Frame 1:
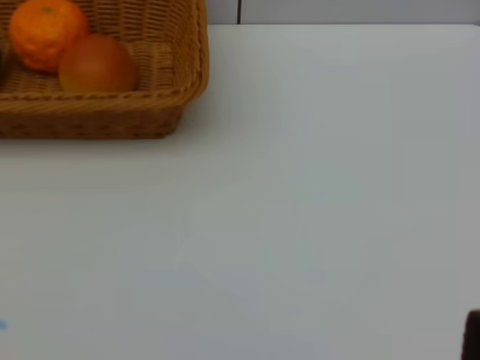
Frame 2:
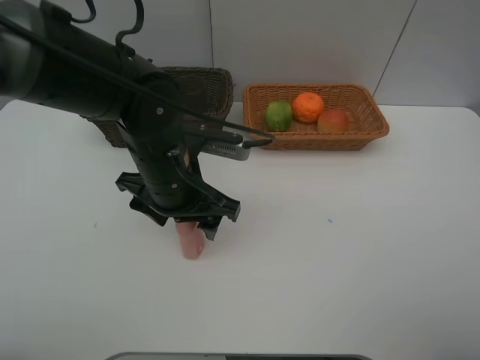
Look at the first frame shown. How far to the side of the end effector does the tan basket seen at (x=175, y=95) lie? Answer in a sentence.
Lining my fingers up with the tan basket seen at (x=175, y=95) takes a sideways move of 0.8 centimetres to the left.
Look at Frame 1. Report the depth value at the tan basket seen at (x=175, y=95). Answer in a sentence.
From the lens, the tan basket seen at (x=175, y=95) is about 48.0 centimetres away.
